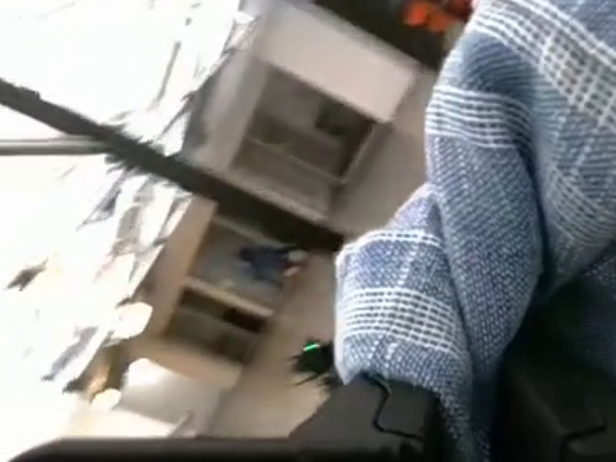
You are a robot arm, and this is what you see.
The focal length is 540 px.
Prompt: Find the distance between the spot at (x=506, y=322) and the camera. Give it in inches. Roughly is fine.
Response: 3 in

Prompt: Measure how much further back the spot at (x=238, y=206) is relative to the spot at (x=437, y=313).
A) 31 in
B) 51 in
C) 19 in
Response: A

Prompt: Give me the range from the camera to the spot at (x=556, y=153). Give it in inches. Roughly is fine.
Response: 3 in

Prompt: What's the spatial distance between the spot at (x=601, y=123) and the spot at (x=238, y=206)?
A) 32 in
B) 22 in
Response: A

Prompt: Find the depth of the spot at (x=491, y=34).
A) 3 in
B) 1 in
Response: A

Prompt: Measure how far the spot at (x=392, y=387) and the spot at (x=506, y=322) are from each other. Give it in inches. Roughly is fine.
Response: 1 in

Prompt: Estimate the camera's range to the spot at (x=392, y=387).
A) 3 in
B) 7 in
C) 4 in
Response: A

